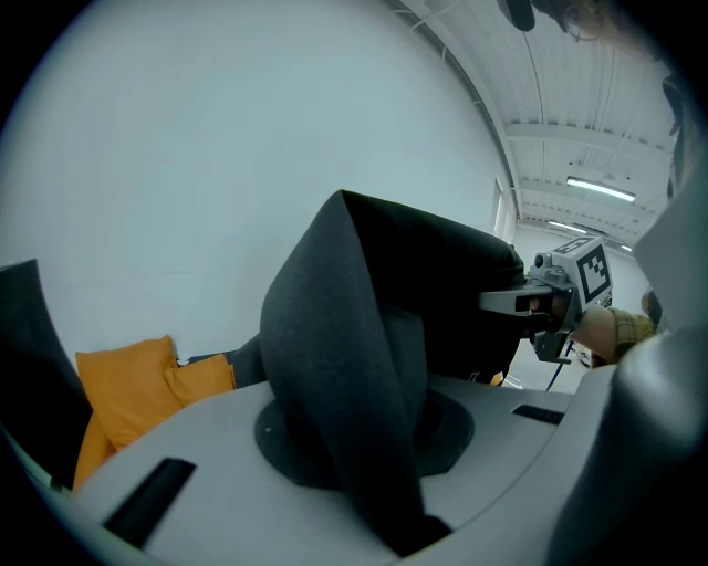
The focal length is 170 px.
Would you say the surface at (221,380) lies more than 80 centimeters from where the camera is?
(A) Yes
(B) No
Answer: B
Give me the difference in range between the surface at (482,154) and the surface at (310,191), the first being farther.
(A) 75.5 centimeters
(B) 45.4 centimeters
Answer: A
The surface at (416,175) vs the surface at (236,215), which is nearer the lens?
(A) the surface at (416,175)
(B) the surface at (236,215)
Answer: B
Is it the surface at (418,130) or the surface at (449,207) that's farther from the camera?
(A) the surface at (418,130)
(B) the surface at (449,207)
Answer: B
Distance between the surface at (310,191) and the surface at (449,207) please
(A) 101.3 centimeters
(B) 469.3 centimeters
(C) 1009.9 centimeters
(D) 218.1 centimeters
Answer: A
